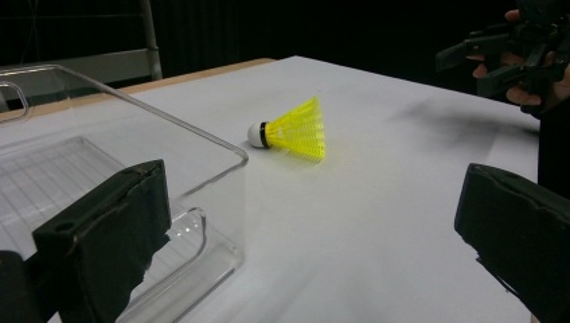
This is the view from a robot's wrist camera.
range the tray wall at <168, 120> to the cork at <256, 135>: 13 centimetres
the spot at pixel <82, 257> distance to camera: 5 centimetres
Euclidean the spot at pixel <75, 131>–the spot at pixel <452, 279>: 37 centimetres
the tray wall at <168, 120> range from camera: 19 centimetres
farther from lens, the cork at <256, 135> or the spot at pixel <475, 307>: the cork at <256, 135>
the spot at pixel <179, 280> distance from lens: 15 centimetres
